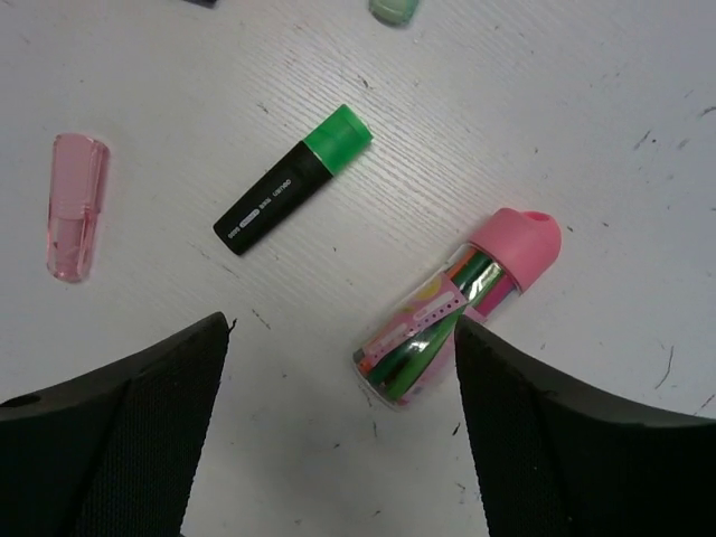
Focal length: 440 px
At full length, the green-capped marker measures close to one hundred four millimetres.
To fit around the green-capped marker, the fingers should spread twenty-six millimetres.
